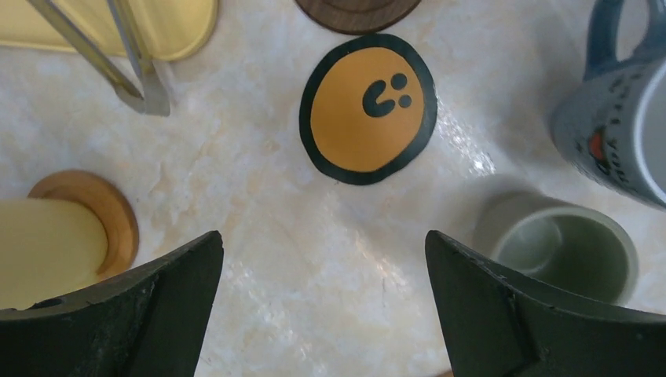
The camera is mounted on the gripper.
vertically in the picture, does the grey-blue mug at pixel x=609, y=119 go down or up to reach the smaller mug at pixel x=551, y=239?
down
Which is positioned closer to the gripper's fingertips, the dark brown coaster at pixel x=354, y=17 or the orange coaster at pixel x=368, y=102?
the orange coaster
Tell me: is the dark brown coaster at pixel x=354, y=17 closer to or farther from the camera than the grey-blue mug at pixel x=609, y=119?
farther
In this photo, with respect to the dark brown coaster at pixel x=354, y=17, does the smaller mug at pixel x=551, y=239 appear left or right?
right
Would moving right or moving left take the gripper away from the grey-blue mug at pixel x=609, y=119?
left
